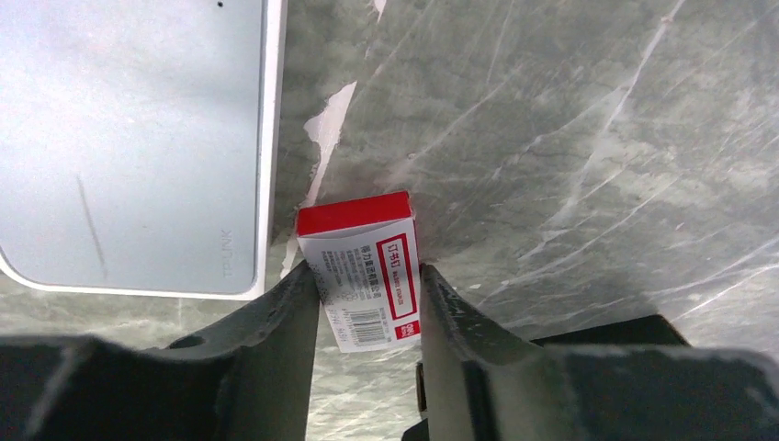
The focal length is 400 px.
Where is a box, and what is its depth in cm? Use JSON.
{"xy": [355, 233], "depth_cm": 12.8}
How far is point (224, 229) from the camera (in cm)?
10.7
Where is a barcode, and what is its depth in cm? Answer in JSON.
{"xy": [364, 321], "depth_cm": 15.6}
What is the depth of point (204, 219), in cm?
10.4
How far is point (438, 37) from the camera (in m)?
0.103
